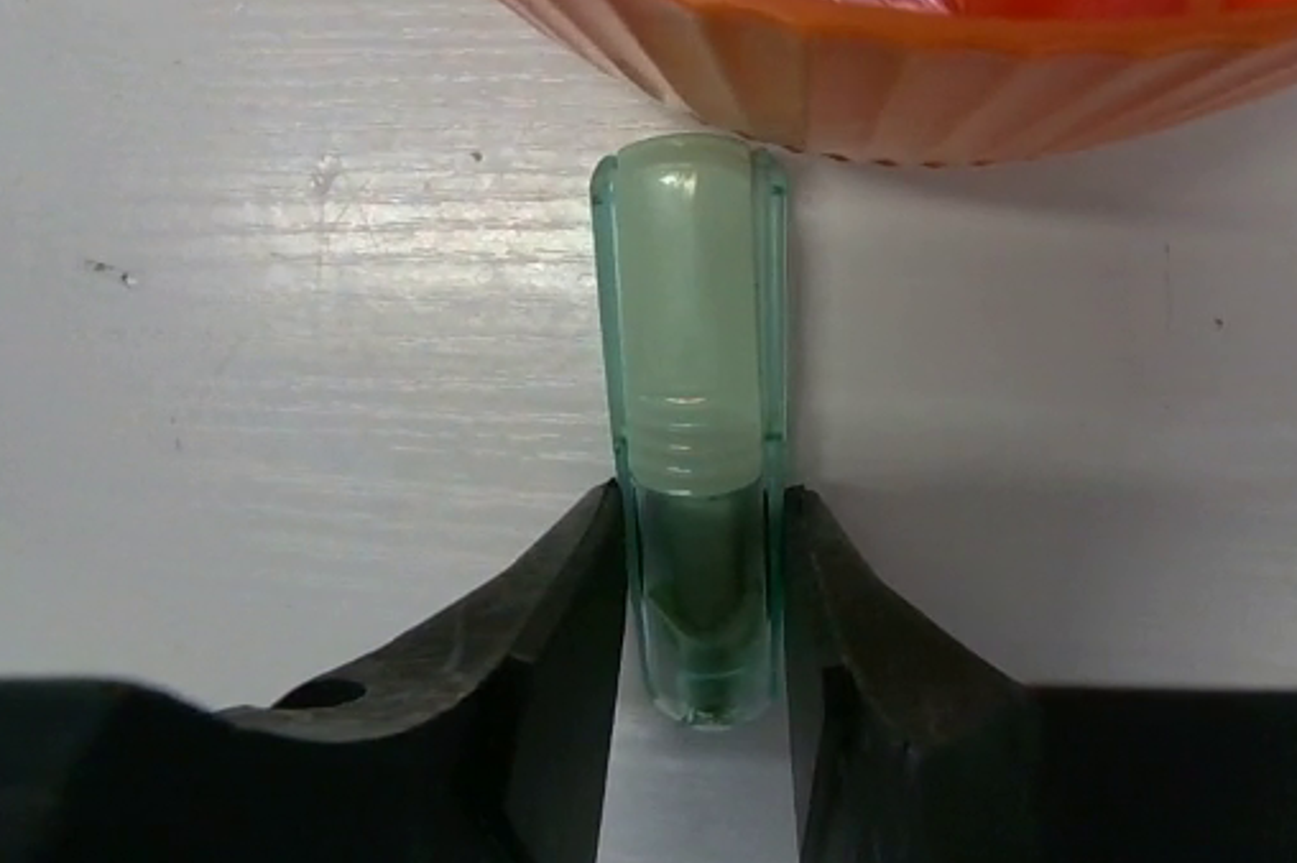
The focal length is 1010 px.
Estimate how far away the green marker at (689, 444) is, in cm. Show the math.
Real size ~ 8.4 cm
Endpoints: (689, 136), (689, 723)
Apparent size = 723 - 136 = 587 px
Depth = focal length * real size / apparent size = 1010 * 8.4 / 587 = 14.5 cm
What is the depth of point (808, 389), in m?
0.148
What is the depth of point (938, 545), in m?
0.149
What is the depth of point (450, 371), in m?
0.151
